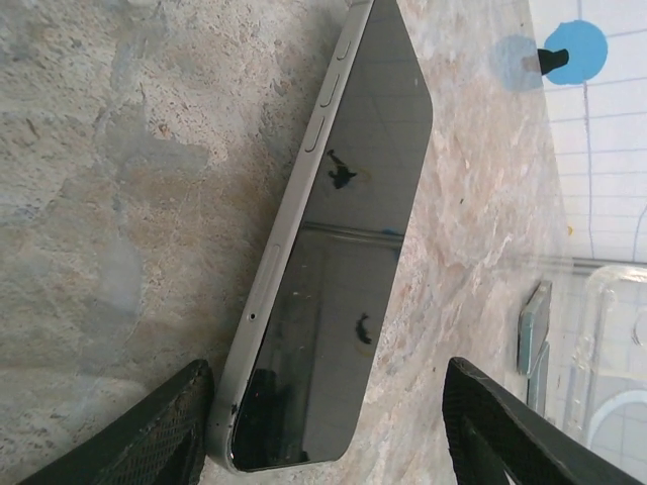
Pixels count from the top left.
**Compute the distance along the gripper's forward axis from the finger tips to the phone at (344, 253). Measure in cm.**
3.9 cm

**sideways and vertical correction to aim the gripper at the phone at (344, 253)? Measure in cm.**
0.5 cm right, then 1.4 cm up

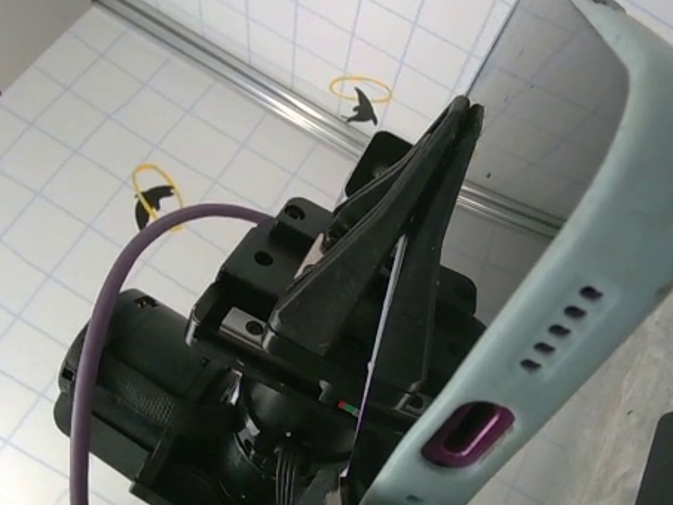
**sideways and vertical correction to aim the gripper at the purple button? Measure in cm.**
1.0 cm right, then 2.9 cm up

